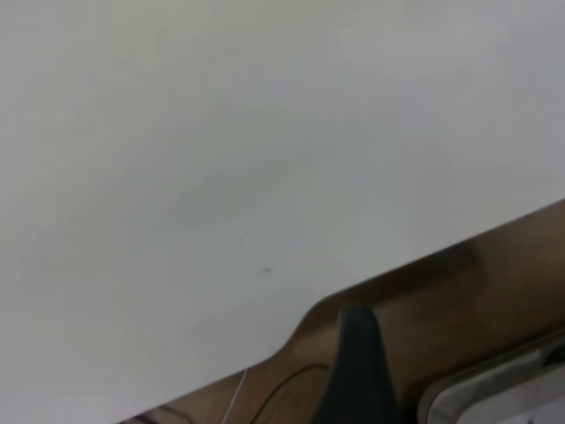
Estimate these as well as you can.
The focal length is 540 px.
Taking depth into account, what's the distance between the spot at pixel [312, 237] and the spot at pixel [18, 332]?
Roughly 0.218 m.
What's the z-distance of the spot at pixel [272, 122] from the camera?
Roughly 0.416 m.
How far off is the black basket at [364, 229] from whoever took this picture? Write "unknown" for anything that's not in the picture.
unknown
